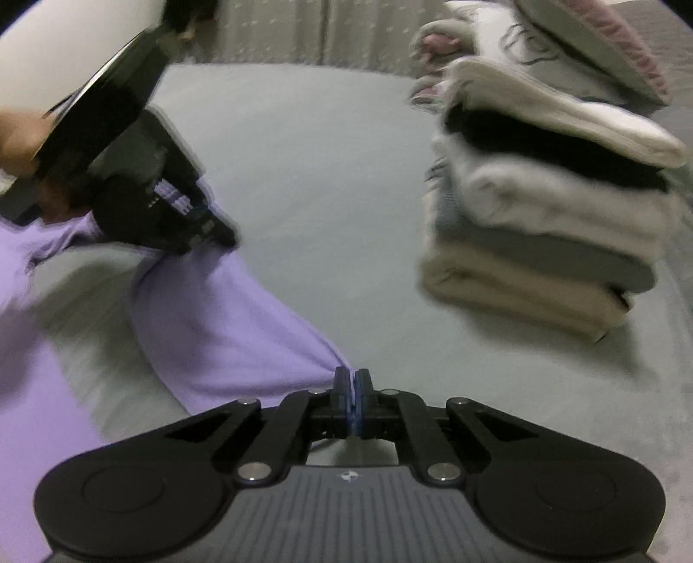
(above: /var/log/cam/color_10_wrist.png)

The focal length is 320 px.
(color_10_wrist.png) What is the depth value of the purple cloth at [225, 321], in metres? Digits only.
0.205

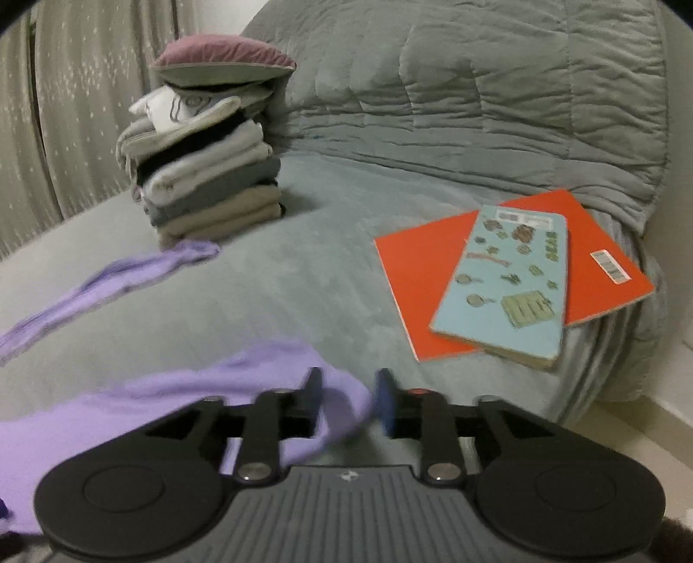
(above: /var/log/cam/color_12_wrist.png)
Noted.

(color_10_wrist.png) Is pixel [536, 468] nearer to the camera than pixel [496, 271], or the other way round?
pixel [536, 468]

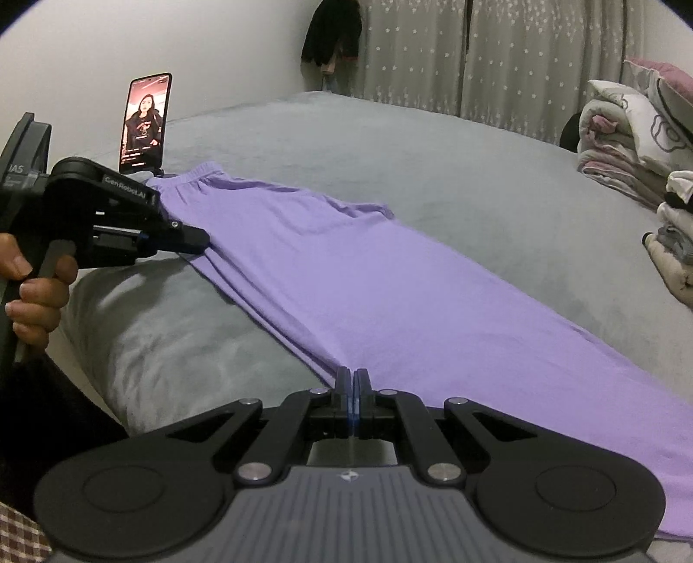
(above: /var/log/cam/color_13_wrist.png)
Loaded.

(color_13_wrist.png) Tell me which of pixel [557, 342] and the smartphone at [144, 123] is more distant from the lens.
smartphone at [144, 123]

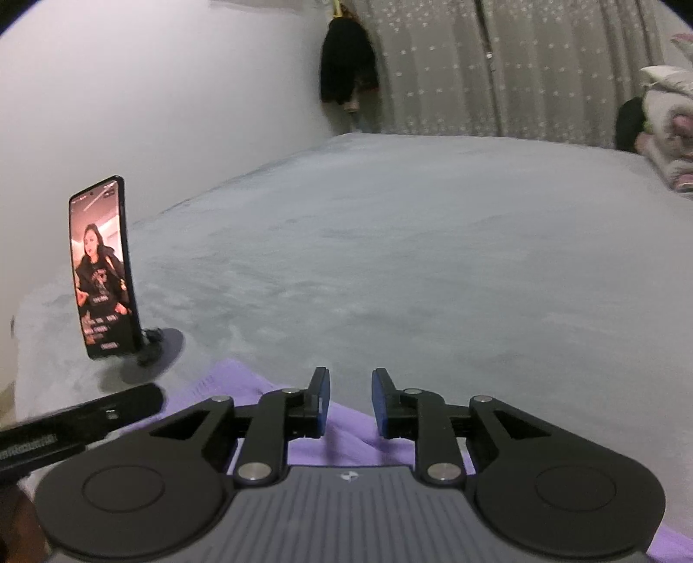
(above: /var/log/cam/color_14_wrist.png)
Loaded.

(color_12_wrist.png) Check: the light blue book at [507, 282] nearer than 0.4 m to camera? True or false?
true

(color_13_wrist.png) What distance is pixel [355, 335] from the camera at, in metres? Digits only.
0.191

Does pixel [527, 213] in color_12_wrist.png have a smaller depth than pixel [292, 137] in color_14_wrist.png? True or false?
true

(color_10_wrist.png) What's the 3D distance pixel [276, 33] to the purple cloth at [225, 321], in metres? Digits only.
2.608

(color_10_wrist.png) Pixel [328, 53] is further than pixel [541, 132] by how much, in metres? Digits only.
1.708

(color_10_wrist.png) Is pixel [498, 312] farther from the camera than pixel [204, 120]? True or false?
false

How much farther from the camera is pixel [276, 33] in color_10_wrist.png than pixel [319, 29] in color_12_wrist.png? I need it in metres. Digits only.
1.155

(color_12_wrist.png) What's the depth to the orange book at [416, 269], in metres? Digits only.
0.266

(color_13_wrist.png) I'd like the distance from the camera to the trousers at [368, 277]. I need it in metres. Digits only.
0.239

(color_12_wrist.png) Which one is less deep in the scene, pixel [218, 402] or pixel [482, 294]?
pixel [218, 402]

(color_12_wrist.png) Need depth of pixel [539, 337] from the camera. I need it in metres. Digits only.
0.181

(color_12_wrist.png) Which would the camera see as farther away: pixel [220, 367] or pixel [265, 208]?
pixel [265, 208]

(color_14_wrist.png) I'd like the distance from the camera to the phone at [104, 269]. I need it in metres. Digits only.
0.246

